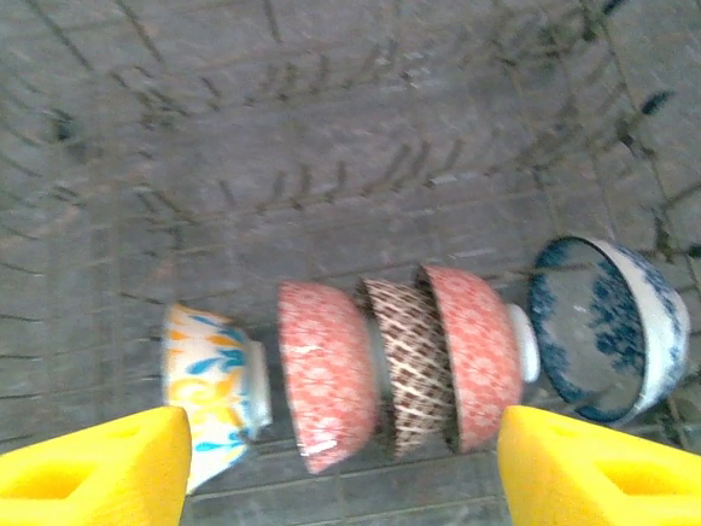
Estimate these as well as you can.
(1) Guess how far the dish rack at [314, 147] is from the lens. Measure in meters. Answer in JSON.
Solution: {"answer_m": 0.437}
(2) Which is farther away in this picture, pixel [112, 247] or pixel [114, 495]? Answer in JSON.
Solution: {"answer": "pixel [112, 247]"}
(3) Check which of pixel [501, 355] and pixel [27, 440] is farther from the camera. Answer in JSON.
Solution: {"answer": "pixel [27, 440]"}
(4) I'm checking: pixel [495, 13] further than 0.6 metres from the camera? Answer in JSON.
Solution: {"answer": false}
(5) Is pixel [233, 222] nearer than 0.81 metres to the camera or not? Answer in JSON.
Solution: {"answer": true}
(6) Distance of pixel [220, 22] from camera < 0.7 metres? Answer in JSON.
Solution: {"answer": true}
